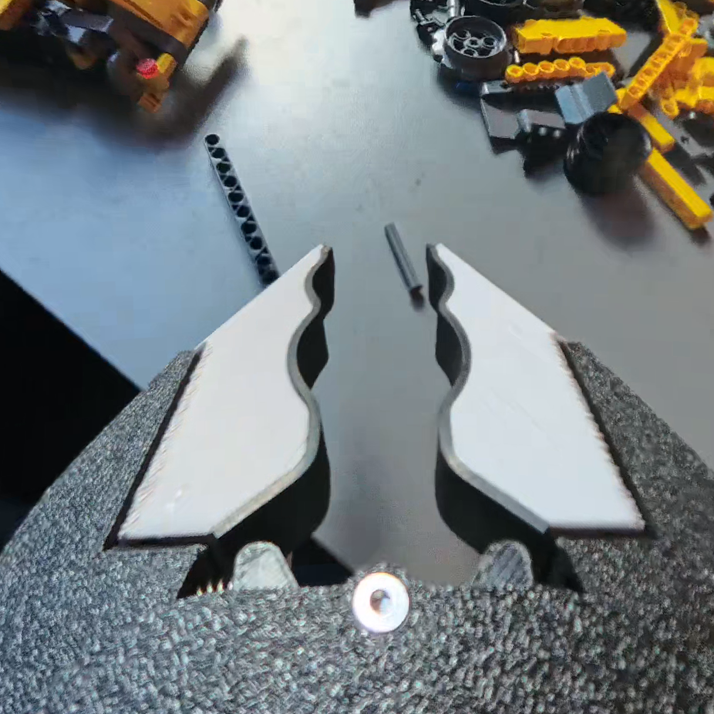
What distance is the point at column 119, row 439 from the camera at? 0.080m
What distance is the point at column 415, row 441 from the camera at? 0.166m
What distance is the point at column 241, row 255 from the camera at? 0.188m
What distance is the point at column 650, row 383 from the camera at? 0.171m
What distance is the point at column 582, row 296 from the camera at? 0.181m
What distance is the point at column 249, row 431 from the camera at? 0.080m
